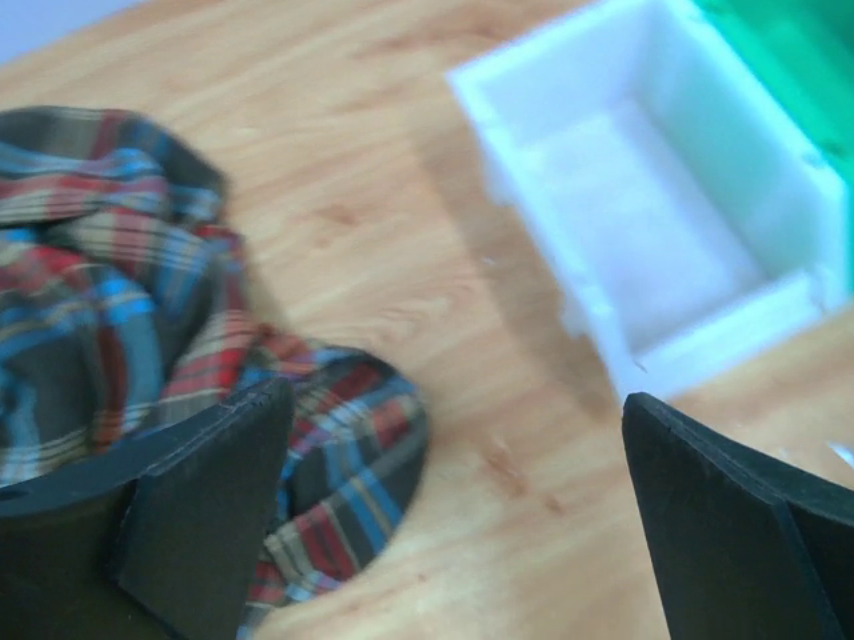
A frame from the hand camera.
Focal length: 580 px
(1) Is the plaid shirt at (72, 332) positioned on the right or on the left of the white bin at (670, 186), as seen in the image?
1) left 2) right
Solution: 1
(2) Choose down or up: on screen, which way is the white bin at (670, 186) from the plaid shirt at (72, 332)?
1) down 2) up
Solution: 2
